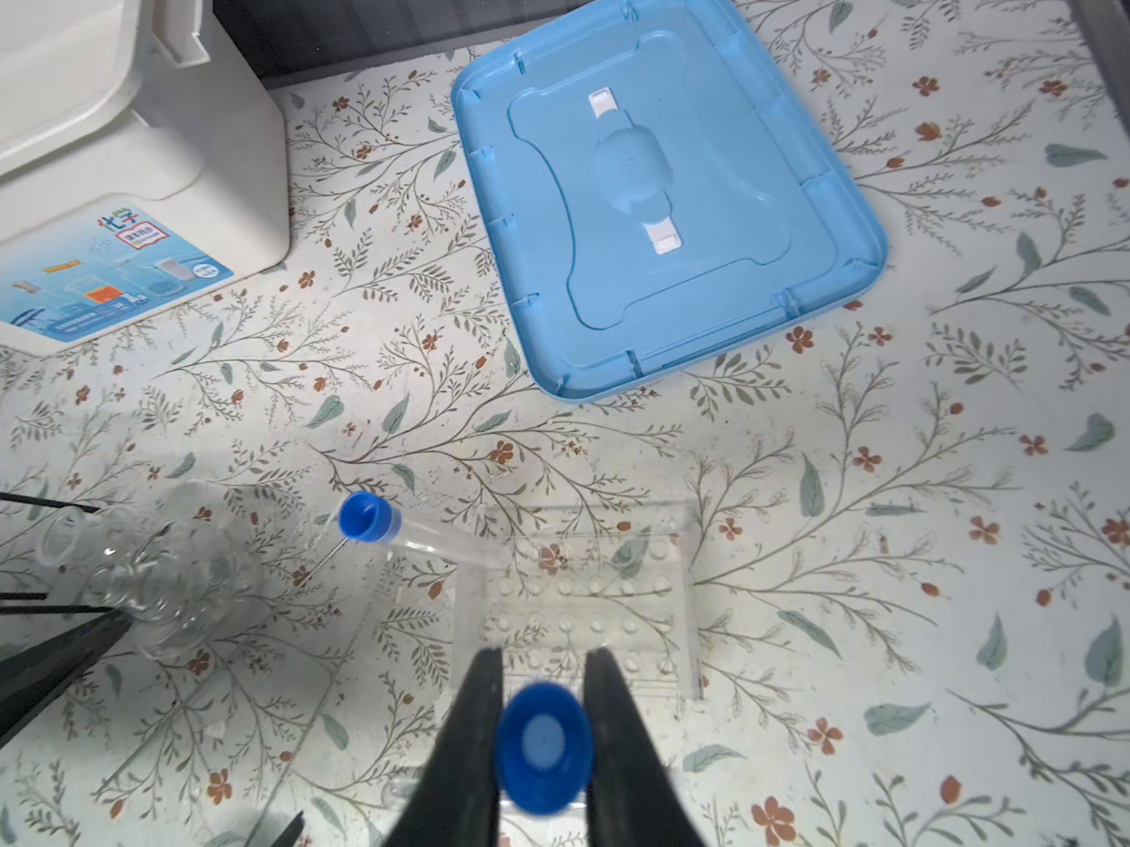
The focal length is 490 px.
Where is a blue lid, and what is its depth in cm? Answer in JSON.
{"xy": [681, 222], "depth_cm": 36.0}
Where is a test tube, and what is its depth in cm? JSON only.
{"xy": [370, 520], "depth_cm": 16.8}
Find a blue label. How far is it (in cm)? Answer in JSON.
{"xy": [98, 268], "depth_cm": 38.7}
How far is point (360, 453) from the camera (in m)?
0.365
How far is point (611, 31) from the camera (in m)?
0.437
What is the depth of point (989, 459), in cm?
27.2
